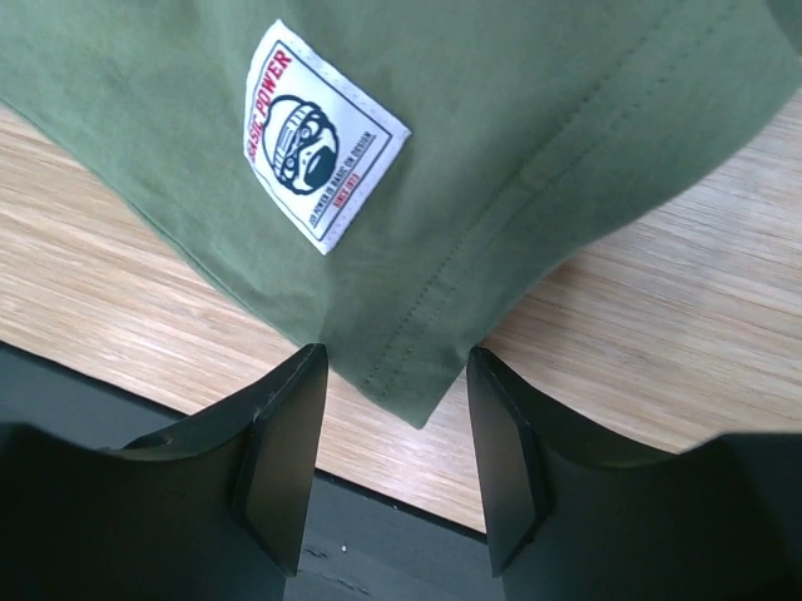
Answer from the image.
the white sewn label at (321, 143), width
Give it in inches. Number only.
1.6
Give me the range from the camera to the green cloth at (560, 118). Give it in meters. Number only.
0.103
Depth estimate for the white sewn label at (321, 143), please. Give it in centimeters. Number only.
12.1
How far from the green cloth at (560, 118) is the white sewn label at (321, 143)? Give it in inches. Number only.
2.2
